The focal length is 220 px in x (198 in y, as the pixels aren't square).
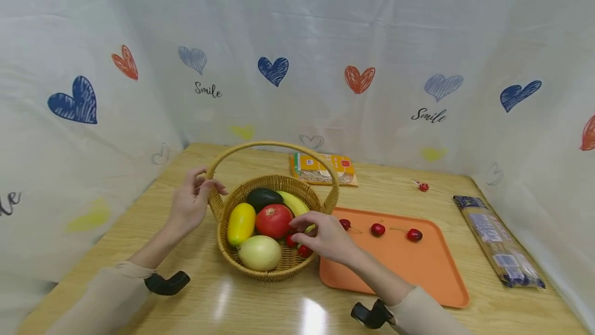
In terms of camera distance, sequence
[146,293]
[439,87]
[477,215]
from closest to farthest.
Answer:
[146,293] < [439,87] < [477,215]

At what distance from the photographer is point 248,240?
41.1 centimetres

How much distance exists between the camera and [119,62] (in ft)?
1.558

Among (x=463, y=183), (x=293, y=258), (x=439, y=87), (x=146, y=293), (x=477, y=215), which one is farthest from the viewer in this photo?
(x=463, y=183)

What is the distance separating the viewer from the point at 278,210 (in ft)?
1.549

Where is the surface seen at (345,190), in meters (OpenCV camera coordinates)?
(0.140, 0.078, 0.656)

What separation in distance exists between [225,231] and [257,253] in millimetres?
102

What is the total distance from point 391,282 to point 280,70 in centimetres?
52.9

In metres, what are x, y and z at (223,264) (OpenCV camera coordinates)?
(-0.162, 0.227, 0.456)

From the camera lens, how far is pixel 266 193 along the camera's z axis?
20.67 inches

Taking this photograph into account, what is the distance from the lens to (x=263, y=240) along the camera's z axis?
1.362 ft

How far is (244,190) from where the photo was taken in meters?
0.540

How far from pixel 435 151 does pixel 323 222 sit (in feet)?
1.693

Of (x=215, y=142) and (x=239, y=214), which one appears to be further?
(x=215, y=142)

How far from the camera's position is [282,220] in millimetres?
461

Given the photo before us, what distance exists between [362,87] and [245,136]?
0.405m

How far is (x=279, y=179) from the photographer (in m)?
0.574

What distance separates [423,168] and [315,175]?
390 mm

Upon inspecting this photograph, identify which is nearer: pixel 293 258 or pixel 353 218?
pixel 293 258

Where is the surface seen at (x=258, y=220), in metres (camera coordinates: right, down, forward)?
(-0.089, 0.126, 0.469)

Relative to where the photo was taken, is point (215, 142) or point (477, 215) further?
point (215, 142)

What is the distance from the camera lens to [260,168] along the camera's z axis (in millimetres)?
685

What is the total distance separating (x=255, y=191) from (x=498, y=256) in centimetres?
58.9
